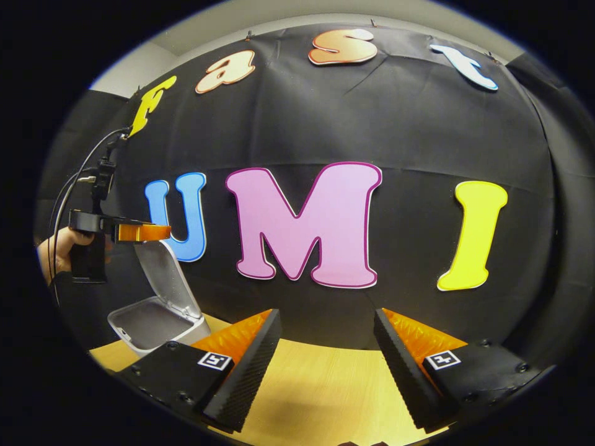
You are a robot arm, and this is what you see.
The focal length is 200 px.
depth of the point at 313,222 (centimetres) = 42
farther item, the point at 413,132 vs the point at 271,303 = point at 271,303
closer one (the point at 175,199, the point at 358,294) = point at 358,294
the point at 185,232 or the point at 395,331 in front = point at 395,331
